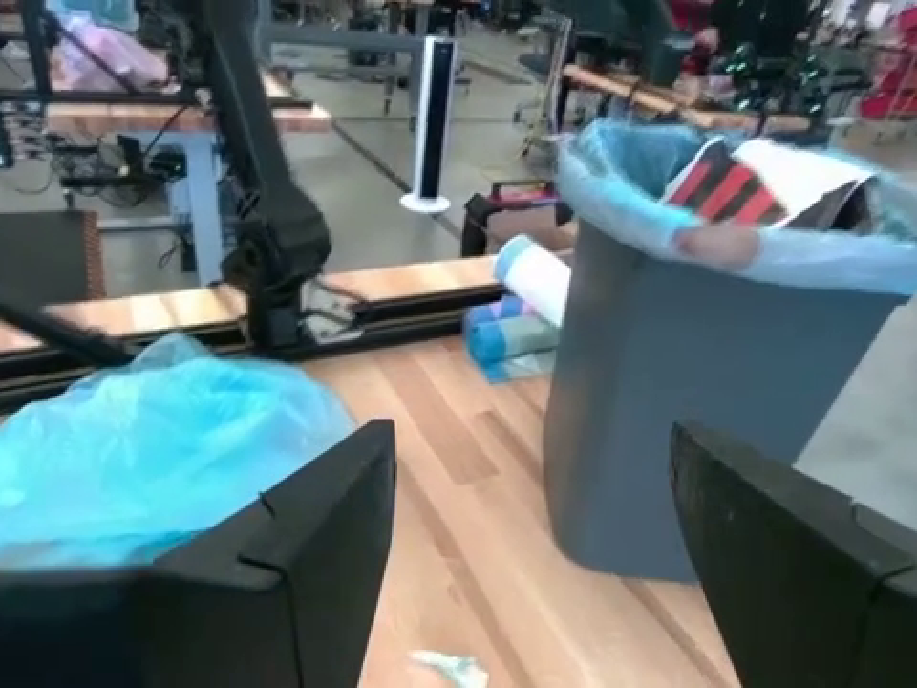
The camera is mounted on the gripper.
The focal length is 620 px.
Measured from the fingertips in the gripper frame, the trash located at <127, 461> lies 9.6 inches to the left, 6.1 inches down and 9.6 inches forward.
